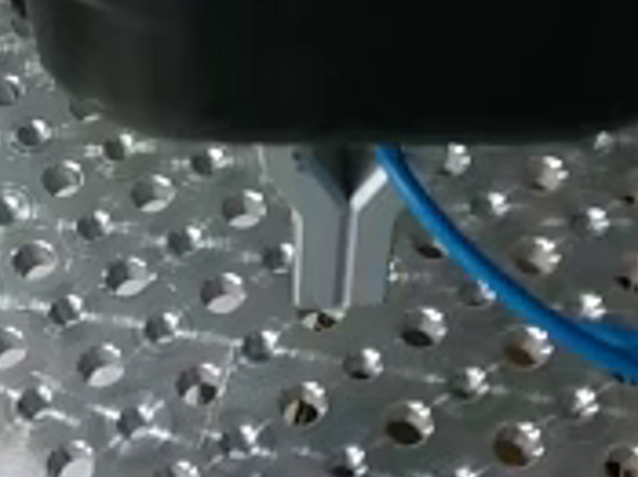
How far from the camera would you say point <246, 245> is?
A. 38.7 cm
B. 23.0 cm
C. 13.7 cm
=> B
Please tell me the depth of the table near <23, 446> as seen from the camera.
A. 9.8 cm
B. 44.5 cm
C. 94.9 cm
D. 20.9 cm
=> D
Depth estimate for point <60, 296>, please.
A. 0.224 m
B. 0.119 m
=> A
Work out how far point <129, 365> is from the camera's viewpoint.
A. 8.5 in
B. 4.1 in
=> A
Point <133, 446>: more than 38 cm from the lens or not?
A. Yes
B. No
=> B
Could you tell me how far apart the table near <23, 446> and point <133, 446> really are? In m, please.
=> 0.021 m
